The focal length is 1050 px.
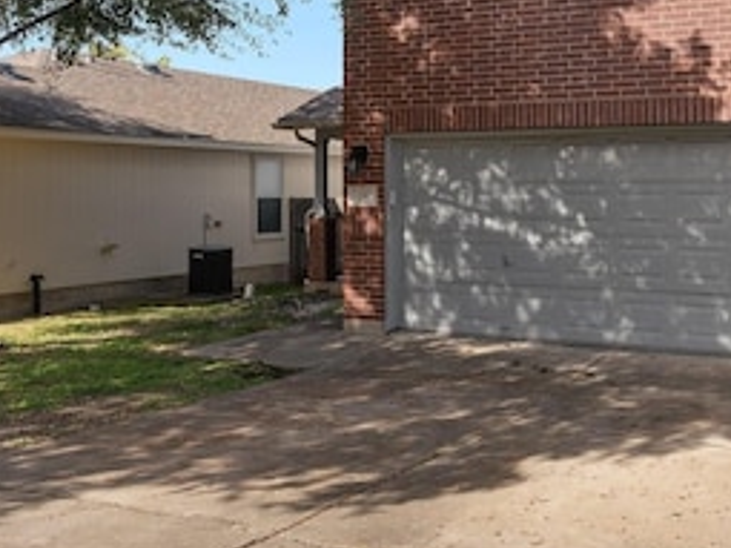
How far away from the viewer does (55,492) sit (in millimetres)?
6714

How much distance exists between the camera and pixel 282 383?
33.2 feet

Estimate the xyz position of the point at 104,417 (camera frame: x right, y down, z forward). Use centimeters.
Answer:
(-210, 114, 883)

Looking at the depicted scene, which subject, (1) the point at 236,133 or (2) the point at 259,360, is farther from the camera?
(1) the point at 236,133

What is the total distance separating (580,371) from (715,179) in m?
2.39

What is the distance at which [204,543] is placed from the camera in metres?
5.67

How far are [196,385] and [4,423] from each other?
1846 mm

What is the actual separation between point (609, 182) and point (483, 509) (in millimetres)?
5694

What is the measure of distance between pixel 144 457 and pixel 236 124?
14.0 m

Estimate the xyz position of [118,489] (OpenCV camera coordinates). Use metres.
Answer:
(-1.51, 1.31, 6.74)

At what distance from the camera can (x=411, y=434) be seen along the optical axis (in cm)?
802

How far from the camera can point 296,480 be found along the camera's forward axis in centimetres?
685

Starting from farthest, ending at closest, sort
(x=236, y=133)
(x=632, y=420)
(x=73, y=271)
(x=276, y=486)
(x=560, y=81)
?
(x=236, y=133) → (x=73, y=271) → (x=560, y=81) → (x=632, y=420) → (x=276, y=486)

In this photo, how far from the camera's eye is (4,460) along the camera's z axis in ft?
24.8

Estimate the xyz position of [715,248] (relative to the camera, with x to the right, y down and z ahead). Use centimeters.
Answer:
(354, -26, 1046)

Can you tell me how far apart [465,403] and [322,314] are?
594cm

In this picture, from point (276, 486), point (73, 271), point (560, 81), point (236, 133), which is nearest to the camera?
point (276, 486)

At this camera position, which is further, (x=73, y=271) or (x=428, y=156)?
(x=73, y=271)

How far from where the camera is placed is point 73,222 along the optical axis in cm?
1698

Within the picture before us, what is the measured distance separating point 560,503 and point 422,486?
0.89 m

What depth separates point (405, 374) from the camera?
10.3m

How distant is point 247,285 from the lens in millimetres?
18536
